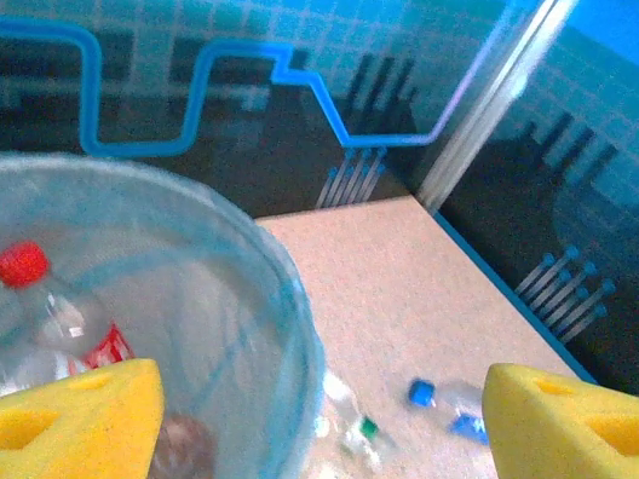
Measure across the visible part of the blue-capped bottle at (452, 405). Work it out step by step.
Actual span ≈ 6.5 cm
Opposite edges: (444, 428), (462, 381)
Apparent span = √((462 - 444)² + (428 - 381)²) = 50 px
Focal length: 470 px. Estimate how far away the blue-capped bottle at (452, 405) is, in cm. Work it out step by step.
Distance from the camera = focal length · actual span / apparent span = 470 · 6.5 / 50 = 61.1 cm
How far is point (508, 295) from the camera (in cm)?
85.8
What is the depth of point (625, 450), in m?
0.070
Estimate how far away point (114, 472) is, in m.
0.075
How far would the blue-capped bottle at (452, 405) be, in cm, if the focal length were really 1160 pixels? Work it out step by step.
Distance from the camera = focal length · actual span / apparent span = 1160 · 6.5 / 50 = 150.8 cm
